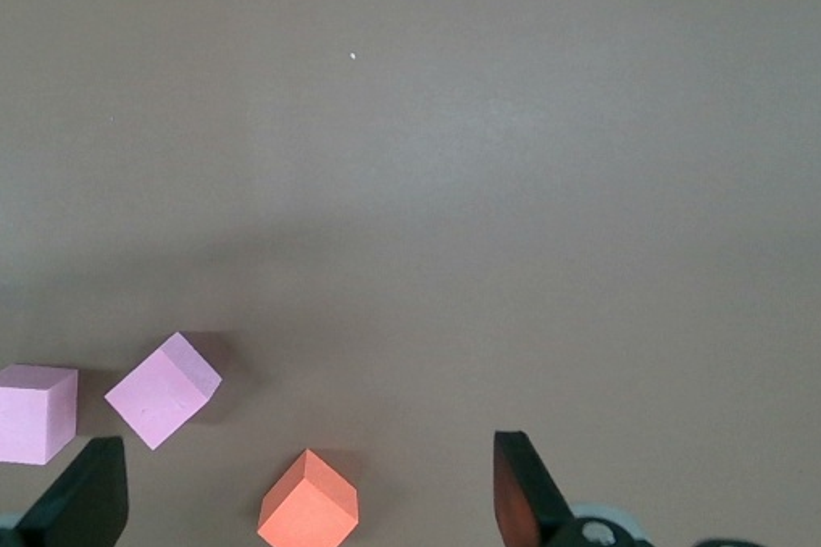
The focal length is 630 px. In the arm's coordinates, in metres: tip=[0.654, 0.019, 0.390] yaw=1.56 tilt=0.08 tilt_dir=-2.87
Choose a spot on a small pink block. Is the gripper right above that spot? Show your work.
Small pink block: at (28, 400)
Spot straight below the gripper: (346, 268)
Gap right in the image ~ -0.259 m
Gap up in the image ~ -0.098 m
Image right, in the arm's axes = (cos(yaw), sin(yaw)) = (cos(1.56), sin(1.56)) = (0.011, 1.000)
Image up, in the arm's axes = (-sin(yaw), cos(yaw)) = (-1.000, 0.011)
Move = gap right * image right + gap up * image up = -0.259 * (0.011, 1.000) + (-0.098) * (-1.000, 0.011) = (0.095, -0.260) m
Target = tip + move = (0.654, 0.019) + (0.095, -0.260) = (0.749, -0.241) m
Distance to move = sqrt(0.095**2 + (-0.260)**2) = 0.277 m
Lined up (within 0.02 m)? 0.277 >= 0.02, so no
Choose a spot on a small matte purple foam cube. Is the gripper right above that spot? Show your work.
Small matte purple foam cube: at (175, 383)
Spot straight below the gripper: (346, 268)
Gap right in the image ~ -0.138 m
Gap up in the image ~ -0.084 m
Image right, in the arm's axes = (cos(yaw), sin(yaw)) = (cos(1.56), sin(1.56)) = (0.011, 1.000)
Image up, in the arm's axes = (-sin(yaw), cos(yaw)) = (-1.000, 0.011)
Move = gap right * image right + gap up * image up = -0.138 * (0.011, 1.000) + (-0.084) * (-1.000, 0.011) = (0.082, -0.139) m
Target = tip + move = (0.654, 0.019) + (0.082, -0.139) = (0.736, -0.120) m
Distance to move = sqrt(0.082**2 + (-0.139)**2) = 0.161 m
Lined up (within 0.02 m)? 0.161 >= 0.02, so no
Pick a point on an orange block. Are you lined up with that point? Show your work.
Orange block: at (310, 509)
Spot straight below the gripper: (346, 268)
Gap right in the image ~ -0.031 m
Gap up in the image ~ -0.190 m
Image right, in the arm's axes = (cos(yaw), sin(yaw)) = (cos(1.56), sin(1.56)) = (0.011, 1.000)
Image up, in the arm's axes = (-sin(yaw), cos(yaw)) = (-1.000, 0.011)
Move = gap right * image right + gap up * image up = -0.031 * (0.011, 1.000) + (-0.190) * (-1.000, 0.011) = (0.190, -0.033) m
Target = tip + move = (0.654, 0.019) + (0.190, -0.033) = (0.844, -0.014) m
Distance to move = sqrt(0.190**2 + (-0.033)**2) = 0.193 m
Lined up (within 0.02 m)? 0.193 >= 0.02, so no
